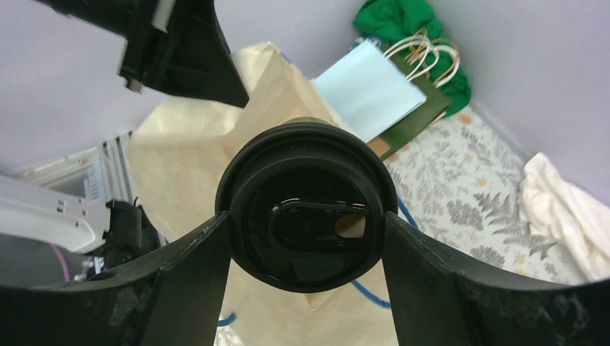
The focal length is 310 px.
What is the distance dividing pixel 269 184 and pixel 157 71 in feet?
0.466

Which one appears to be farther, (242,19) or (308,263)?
(242,19)

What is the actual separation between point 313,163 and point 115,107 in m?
0.678

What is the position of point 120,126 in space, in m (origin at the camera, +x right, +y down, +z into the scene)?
(-0.423, -0.113, 0.696)

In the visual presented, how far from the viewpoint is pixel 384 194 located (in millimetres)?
146

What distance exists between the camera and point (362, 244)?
5.64 inches

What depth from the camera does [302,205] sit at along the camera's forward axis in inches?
5.41

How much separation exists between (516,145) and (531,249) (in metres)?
0.223

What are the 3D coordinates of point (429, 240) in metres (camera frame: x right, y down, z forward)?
(0.041, 0.021, 0.104)

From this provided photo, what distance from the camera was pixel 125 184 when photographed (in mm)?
647

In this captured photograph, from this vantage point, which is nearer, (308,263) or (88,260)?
(308,263)

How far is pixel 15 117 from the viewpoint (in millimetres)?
580

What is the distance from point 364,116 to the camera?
0.668 m

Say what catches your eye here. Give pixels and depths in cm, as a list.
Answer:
- black lid [309,209]: 14.0 cm

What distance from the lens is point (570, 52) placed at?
48.9 centimetres

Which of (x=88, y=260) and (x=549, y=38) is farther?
(x=88, y=260)

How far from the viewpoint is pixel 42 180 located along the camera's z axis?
0.664m

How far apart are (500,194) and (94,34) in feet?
2.619
